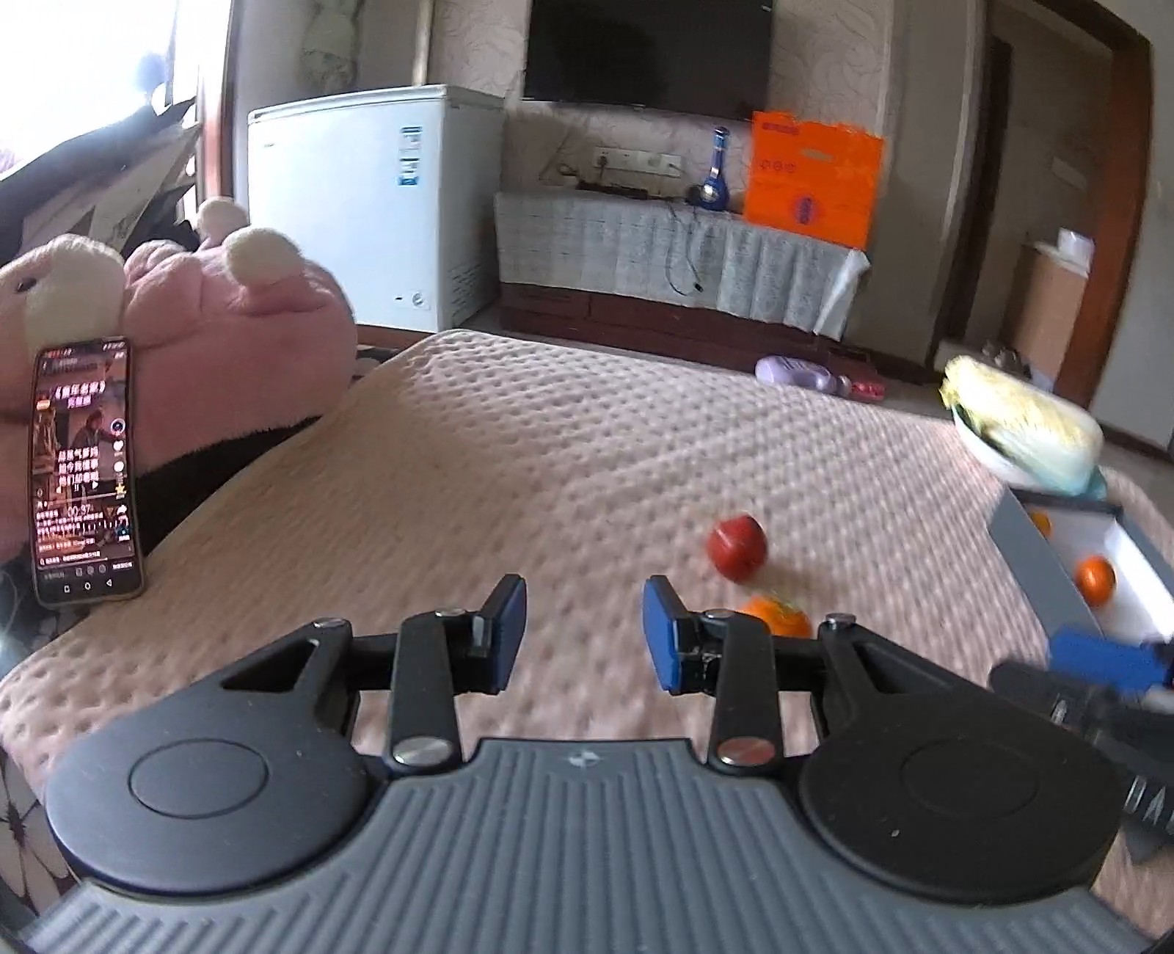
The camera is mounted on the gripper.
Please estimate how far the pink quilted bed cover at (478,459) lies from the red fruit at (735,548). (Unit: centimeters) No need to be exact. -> 18 centimeters
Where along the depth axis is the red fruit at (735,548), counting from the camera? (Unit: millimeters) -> 284 millimeters
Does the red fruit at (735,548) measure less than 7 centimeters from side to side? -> yes
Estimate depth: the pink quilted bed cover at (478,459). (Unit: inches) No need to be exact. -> 15 inches
